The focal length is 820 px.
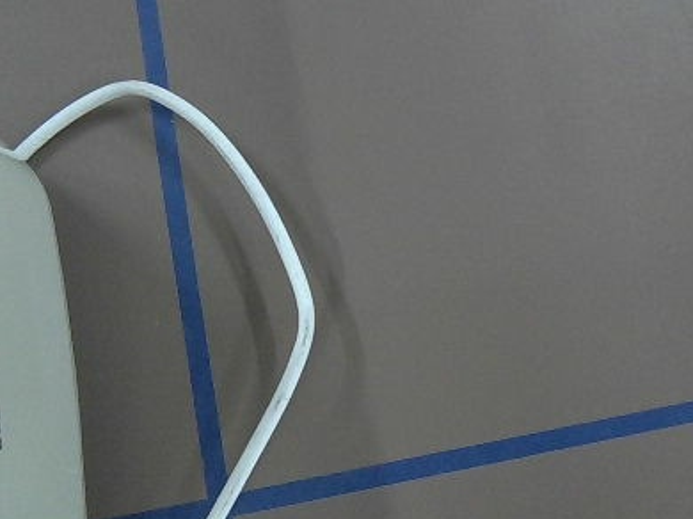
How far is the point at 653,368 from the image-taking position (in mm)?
409

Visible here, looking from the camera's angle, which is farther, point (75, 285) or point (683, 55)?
point (683, 55)

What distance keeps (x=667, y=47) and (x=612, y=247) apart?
11.7 centimetres

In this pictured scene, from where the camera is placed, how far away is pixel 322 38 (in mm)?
428

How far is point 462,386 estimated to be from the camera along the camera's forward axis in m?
0.40

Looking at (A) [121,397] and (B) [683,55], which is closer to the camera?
(A) [121,397]

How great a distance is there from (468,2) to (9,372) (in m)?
0.29

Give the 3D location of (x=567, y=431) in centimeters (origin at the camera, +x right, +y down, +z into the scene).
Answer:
(10.9, 8.4, 40.2)

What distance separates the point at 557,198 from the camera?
0.42 m

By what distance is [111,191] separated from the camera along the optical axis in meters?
0.41

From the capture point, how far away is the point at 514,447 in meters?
0.40

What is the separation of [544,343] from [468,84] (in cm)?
14.0

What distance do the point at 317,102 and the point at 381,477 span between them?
189 mm

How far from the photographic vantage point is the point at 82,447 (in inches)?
15.42

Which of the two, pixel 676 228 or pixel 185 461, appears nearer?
pixel 185 461

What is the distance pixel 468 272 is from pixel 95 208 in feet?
0.61

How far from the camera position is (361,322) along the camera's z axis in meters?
0.41

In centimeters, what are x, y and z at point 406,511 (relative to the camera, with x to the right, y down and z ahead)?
(2.8, 11.9, 39.3)

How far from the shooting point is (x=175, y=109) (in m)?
0.41

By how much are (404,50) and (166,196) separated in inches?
5.66

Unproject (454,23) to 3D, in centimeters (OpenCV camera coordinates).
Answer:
(5.7, -12.5, 43.3)
